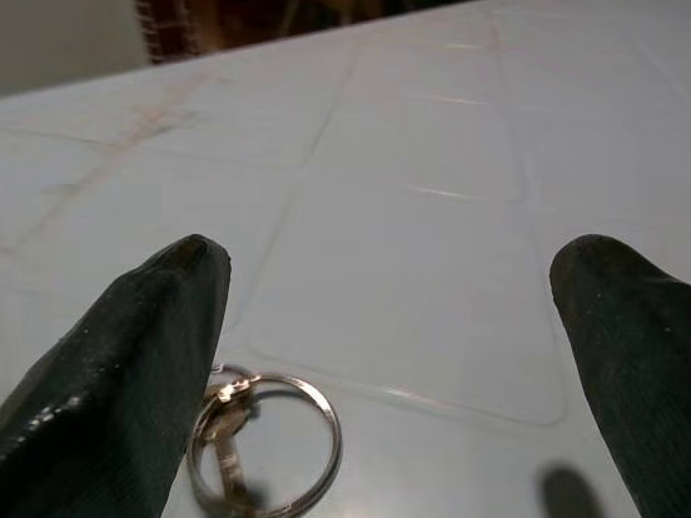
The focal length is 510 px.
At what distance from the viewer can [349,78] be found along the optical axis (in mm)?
345

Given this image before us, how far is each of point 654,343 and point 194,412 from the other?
0.230 ft

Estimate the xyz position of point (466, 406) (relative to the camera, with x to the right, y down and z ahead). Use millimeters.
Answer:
(35, 43, 148)

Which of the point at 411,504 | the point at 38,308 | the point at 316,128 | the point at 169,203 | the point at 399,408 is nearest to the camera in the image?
the point at 411,504

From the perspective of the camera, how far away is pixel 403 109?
0.303 m

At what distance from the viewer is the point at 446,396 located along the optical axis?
151mm

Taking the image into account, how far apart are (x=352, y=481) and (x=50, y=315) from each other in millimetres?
123

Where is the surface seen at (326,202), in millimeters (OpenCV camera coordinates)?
(-9, -26, 230)

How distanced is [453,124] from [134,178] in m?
0.174

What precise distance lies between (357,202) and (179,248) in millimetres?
145

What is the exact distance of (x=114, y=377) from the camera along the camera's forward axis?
61 mm

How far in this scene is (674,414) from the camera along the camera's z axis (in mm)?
65

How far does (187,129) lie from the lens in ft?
0.963

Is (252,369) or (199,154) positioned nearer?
(252,369)

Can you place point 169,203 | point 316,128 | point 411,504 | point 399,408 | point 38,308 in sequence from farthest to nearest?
point 316,128 → point 169,203 → point 38,308 → point 399,408 → point 411,504

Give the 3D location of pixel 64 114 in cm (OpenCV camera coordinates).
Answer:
(-17.6, -9.0, 31.8)

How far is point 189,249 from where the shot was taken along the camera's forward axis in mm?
90

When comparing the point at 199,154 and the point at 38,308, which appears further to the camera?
the point at 199,154

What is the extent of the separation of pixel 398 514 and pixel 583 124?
0.242 meters

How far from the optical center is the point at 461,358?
0.527 ft

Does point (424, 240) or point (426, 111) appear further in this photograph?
point (426, 111)

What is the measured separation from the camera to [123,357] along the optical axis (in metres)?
0.063

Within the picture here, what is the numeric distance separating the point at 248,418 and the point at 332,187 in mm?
123
